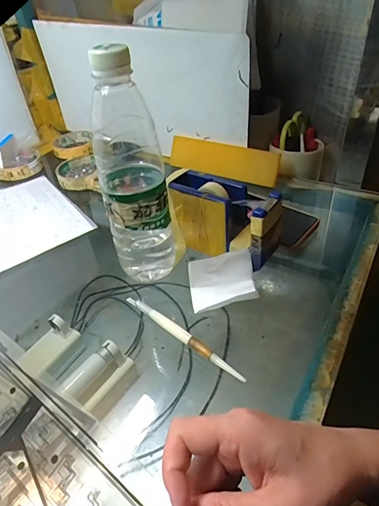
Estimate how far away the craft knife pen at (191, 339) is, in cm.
33.4
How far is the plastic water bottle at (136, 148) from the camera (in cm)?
35.1
